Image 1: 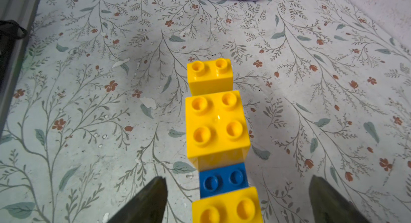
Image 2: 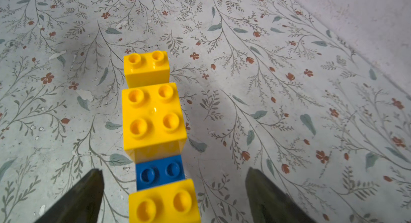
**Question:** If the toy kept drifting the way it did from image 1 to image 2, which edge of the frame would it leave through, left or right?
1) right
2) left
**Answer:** 2

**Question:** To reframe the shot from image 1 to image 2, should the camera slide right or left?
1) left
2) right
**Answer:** 2

